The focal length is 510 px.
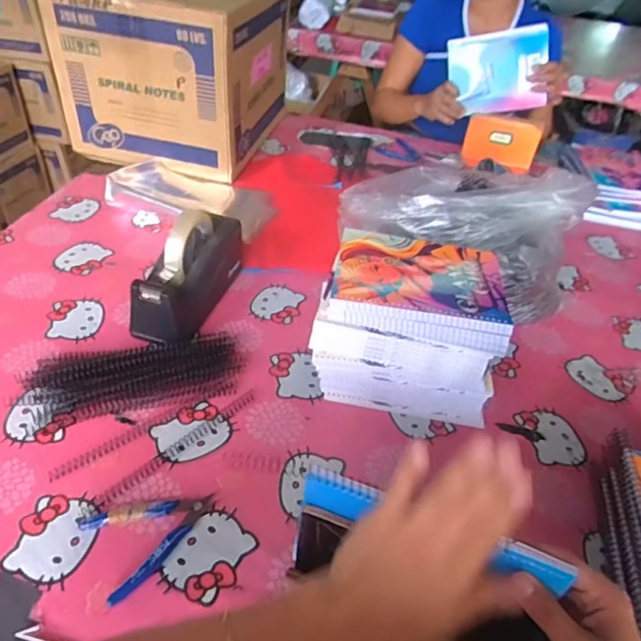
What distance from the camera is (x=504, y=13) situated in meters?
1.277

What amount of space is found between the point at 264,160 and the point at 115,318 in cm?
54.2

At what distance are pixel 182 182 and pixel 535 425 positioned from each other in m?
0.790

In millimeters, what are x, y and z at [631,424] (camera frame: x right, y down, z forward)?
(409, 137, 666)

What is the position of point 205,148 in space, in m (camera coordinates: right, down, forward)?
(-0.225, -0.336, 0.989)

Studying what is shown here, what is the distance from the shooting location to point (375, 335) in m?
0.569

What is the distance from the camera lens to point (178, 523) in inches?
19.56

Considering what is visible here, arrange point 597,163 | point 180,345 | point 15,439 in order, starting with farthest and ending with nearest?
point 597,163 → point 180,345 → point 15,439

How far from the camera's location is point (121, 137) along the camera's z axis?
1014 millimetres

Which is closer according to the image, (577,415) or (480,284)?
(480,284)

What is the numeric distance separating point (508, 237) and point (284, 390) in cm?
37.9

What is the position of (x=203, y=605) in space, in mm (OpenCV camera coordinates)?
(-103, 251, 446)

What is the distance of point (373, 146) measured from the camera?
1.242 meters

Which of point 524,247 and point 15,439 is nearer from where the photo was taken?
point 15,439

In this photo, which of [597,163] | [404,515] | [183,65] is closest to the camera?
[404,515]

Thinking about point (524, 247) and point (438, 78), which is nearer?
point (524, 247)

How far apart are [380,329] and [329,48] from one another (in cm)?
186.7

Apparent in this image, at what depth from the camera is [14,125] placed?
1.984 metres

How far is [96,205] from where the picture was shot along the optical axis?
91.9 cm

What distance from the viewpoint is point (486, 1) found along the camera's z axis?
123.1cm

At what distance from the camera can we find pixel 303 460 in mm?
568

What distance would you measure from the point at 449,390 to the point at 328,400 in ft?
0.489

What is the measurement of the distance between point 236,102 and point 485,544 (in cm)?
87.6
